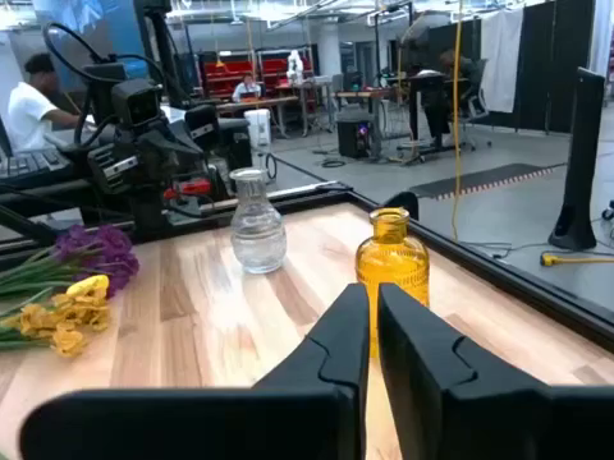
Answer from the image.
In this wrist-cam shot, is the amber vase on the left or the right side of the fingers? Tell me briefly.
Easy: right.
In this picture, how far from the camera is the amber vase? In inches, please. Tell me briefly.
Roughly 13.4 in from the viewpoint.
